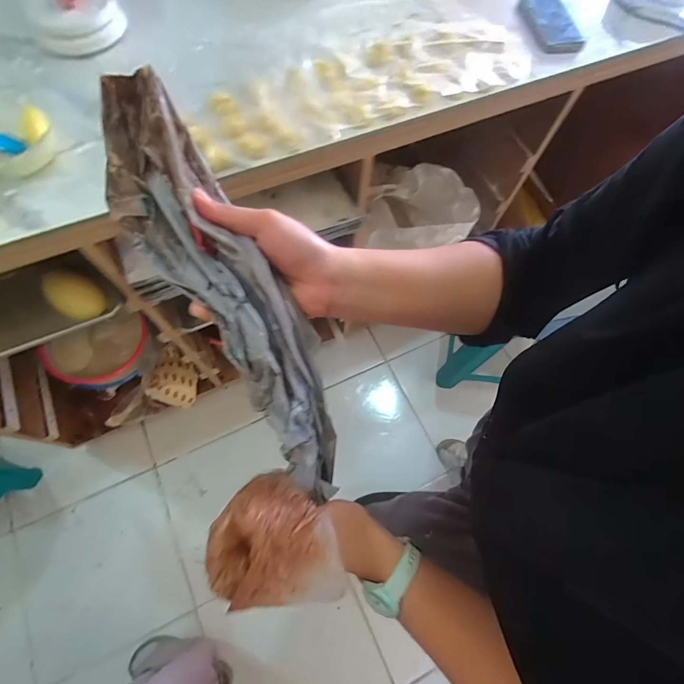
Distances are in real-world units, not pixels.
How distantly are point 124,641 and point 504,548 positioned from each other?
3.593 feet

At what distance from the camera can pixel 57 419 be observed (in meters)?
1.019

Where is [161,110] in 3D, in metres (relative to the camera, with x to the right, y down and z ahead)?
(-0.121, -0.155, 0.253)

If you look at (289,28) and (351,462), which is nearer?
(289,28)

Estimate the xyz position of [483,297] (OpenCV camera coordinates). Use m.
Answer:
(0.120, -0.037, 0.318)

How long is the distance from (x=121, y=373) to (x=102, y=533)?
0.457 meters

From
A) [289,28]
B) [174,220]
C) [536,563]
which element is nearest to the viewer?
[174,220]

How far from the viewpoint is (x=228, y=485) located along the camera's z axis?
1108 millimetres

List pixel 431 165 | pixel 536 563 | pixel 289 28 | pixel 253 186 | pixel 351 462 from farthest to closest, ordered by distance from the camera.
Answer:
pixel 351 462 > pixel 431 165 > pixel 289 28 > pixel 253 186 > pixel 536 563

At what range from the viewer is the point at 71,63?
0.586m

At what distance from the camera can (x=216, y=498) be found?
42.88 inches

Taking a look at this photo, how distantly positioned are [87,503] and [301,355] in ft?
3.793

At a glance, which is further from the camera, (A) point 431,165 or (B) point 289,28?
(A) point 431,165

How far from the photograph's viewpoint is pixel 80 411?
3.494ft

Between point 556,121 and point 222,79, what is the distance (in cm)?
63.6

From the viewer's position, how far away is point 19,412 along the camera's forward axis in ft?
2.883

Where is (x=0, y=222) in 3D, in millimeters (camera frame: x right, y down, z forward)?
(-430, -151, 473)

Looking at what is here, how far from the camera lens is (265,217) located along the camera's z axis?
0.890ft

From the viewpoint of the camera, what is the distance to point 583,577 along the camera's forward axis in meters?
0.275

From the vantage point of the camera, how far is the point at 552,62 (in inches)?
24.57

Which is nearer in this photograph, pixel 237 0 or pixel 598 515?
pixel 598 515

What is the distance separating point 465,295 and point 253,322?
0.174 metres

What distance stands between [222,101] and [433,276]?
0.456 m
